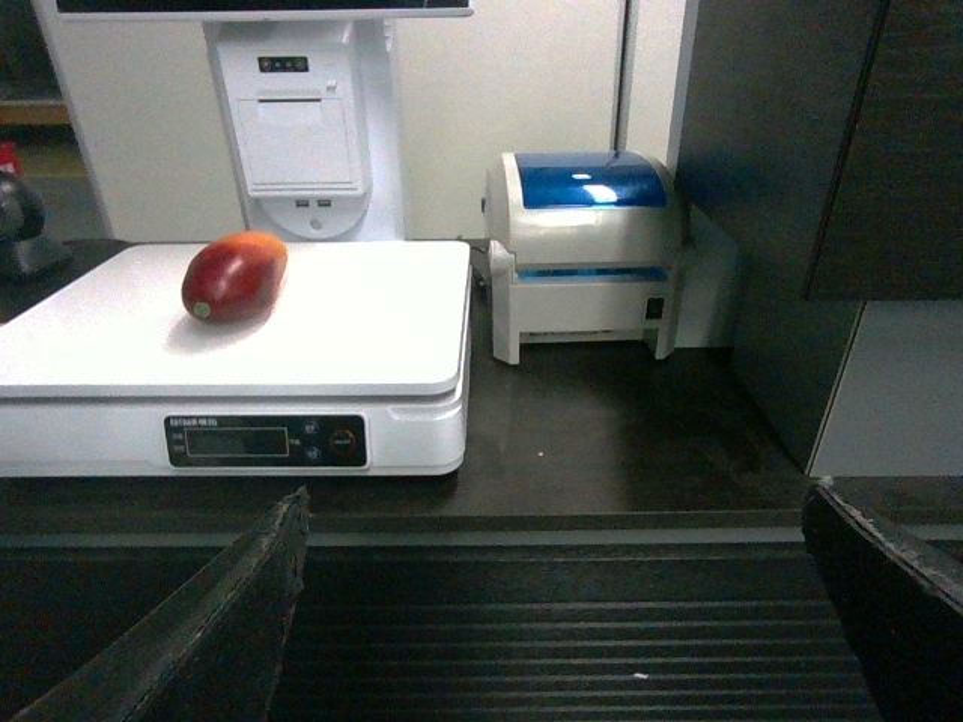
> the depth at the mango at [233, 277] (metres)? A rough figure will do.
0.42
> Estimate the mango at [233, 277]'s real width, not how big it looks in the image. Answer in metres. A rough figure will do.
0.07
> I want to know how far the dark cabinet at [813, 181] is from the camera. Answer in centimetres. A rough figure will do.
29
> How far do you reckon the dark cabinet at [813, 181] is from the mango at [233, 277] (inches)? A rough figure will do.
14
